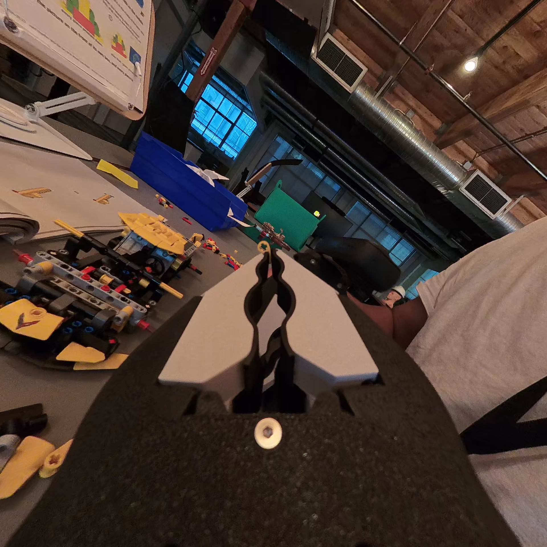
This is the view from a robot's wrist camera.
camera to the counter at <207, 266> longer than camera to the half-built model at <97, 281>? yes
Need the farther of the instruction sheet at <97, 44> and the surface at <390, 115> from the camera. the surface at <390, 115>
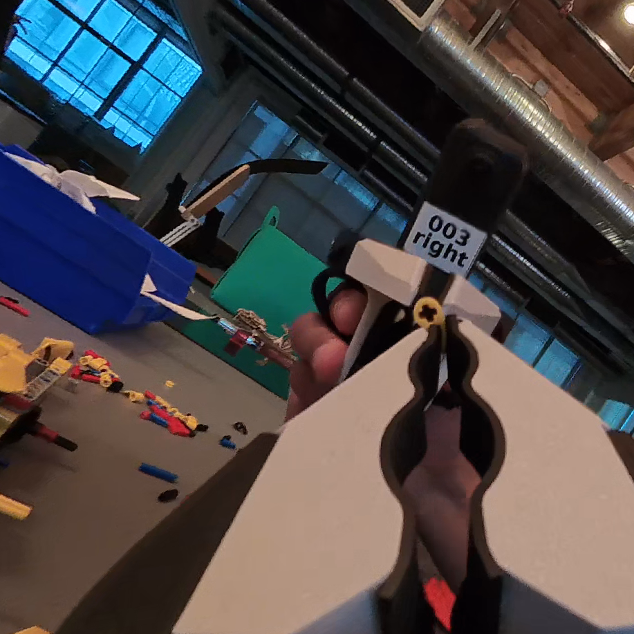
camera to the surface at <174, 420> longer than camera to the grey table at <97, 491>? yes
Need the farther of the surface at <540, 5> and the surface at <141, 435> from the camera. the surface at <540, 5>
